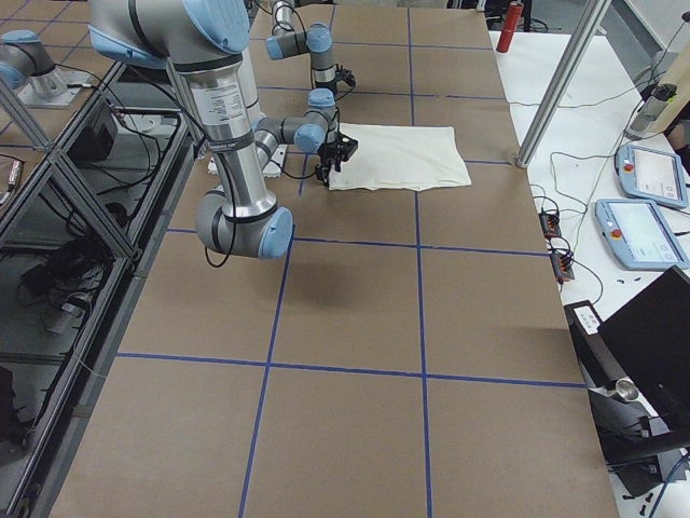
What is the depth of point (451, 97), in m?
1.690
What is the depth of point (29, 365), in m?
1.768
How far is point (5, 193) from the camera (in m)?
1.380
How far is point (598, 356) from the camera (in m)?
1.079
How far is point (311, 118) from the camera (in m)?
1.105
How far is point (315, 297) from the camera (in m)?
1.137
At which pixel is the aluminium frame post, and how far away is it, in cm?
(592, 18), 101.9 cm
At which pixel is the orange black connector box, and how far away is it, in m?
(549, 221), 1.380 m
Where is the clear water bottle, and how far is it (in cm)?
(648, 111), 161.9 cm
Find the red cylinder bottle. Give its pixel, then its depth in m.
(513, 16), 1.947 m
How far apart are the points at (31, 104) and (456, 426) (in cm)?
203.3
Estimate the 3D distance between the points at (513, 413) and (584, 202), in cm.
92.3
